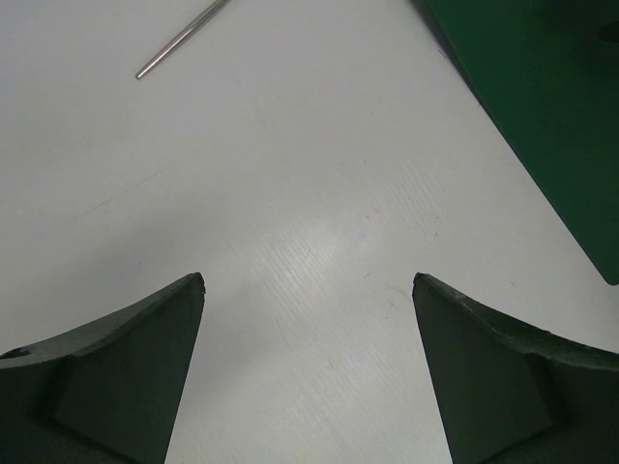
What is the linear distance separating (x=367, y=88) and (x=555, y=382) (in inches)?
14.23

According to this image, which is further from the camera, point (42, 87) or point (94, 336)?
point (42, 87)

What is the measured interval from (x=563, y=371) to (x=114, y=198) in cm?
31.9

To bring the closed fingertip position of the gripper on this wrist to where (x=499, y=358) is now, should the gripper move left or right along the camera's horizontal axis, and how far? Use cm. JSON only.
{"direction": "right", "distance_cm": 4.3}

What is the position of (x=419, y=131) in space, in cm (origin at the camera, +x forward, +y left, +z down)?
(38.9, -11.0, -10.9)

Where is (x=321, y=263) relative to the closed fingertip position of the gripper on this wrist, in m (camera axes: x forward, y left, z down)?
(0.193, -0.011, 0.006)

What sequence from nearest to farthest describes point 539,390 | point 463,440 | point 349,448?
point 539,390 → point 463,440 → point 349,448

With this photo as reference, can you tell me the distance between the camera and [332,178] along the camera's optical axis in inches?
14.04

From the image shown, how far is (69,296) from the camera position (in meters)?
0.29

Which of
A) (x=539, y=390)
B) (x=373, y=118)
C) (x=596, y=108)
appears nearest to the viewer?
(x=539, y=390)

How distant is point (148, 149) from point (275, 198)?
11.4cm

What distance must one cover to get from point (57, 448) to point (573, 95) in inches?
22.23

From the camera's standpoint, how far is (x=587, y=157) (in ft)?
1.46

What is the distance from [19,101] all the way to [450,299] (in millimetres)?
349

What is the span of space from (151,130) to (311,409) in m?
0.27

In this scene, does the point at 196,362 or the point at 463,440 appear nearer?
the point at 463,440

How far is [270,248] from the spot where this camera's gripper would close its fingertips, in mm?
186

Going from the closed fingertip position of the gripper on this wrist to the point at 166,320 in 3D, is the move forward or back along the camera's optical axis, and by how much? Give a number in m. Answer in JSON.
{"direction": "back", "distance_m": 0.038}

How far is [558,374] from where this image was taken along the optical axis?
6.2 centimetres

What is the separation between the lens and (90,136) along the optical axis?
305 millimetres

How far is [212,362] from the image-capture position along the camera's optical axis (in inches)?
12.10

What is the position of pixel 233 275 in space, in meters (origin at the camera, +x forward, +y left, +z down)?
(0.321, 0.066, 0.032)

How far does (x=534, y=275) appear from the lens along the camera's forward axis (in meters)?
0.40

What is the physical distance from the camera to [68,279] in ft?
0.94

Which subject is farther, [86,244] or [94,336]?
[86,244]

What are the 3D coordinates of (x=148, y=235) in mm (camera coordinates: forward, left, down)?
(307, 133, -2)

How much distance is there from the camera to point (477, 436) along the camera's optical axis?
93 millimetres
